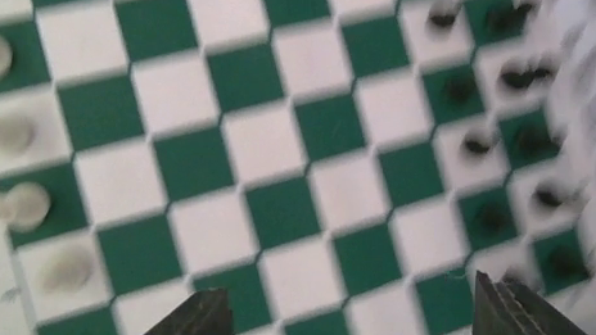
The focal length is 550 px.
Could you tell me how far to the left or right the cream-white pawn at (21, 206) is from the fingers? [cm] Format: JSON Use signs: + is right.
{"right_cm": -16}
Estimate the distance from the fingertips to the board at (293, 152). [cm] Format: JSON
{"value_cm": 20}
